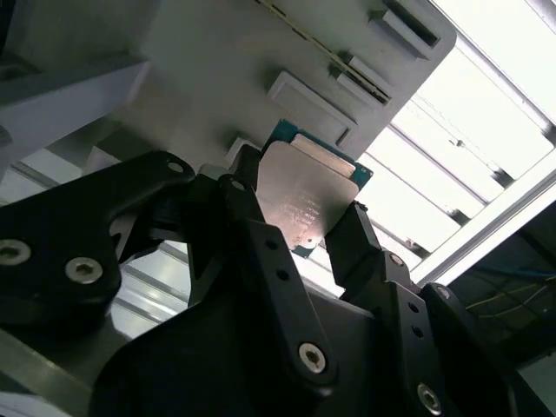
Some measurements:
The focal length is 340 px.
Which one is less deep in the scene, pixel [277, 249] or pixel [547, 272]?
pixel [277, 249]
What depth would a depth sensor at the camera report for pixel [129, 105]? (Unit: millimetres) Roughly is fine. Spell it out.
two hundred sixteen millimetres
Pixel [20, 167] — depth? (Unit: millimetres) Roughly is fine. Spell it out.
two hundred forty-six millimetres
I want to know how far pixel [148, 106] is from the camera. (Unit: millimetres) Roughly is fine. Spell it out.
two hundred sixteen millimetres
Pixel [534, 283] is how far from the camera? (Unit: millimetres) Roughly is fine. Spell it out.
one thousand two hundred ninety-nine millimetres
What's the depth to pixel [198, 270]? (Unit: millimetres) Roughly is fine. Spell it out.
one hundred one millimetres
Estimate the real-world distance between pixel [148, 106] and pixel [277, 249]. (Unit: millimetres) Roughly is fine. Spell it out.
one hundred seventy-one millimetres
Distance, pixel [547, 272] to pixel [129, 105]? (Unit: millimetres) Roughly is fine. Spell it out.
one thousand five hundred fifty-five millimetres
